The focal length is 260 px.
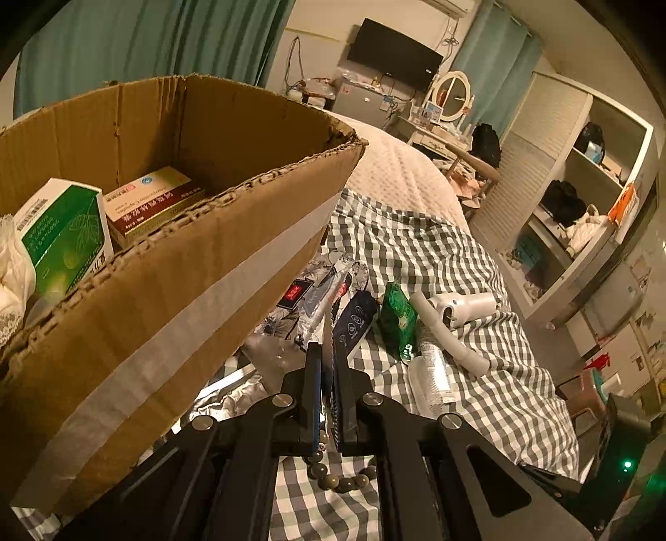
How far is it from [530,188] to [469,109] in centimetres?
87.1

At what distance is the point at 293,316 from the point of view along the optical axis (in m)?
0.17

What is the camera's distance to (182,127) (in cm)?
21.6

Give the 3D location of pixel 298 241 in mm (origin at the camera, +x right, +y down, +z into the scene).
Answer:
(-14, -25, 143)

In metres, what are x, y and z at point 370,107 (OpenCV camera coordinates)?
(0.349, -1.307, 1.533)

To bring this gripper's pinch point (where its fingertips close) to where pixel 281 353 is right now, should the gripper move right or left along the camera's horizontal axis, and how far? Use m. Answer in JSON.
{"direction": "left", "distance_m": 0.026}

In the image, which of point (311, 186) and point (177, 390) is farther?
point (311, 186)

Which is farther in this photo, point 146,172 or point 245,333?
point 146,172

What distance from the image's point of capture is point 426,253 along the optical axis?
0.34m

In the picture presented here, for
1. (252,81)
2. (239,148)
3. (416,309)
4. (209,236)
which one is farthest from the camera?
(252,81)

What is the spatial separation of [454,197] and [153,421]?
1.765ft

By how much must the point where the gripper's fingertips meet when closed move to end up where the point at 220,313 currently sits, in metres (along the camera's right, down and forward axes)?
(-0.040, -0.024, -0.036)

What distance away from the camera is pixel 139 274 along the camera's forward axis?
44mm

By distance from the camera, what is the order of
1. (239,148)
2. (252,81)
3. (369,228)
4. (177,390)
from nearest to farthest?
(177,390), (239,148), (369,228), (252,81)

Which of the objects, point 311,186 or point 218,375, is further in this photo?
point 218,375

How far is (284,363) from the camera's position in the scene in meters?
0.15

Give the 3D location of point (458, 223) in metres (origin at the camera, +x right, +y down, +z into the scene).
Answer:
(0.240, -0.111, 0.403)

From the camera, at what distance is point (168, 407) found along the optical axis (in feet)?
0.29

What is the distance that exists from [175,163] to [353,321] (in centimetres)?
27.0

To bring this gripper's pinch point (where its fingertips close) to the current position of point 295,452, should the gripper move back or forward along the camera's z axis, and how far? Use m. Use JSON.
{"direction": "back", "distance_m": 0.065}

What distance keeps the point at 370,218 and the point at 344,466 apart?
0.31m

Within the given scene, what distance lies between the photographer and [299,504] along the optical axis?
0.12 meters

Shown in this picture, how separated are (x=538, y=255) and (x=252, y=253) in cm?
255.7

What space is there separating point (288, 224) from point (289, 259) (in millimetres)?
36

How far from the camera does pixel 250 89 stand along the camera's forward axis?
6.66 inches

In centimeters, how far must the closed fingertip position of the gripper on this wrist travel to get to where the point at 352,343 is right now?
8.0

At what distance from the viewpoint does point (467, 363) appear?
23.6cm
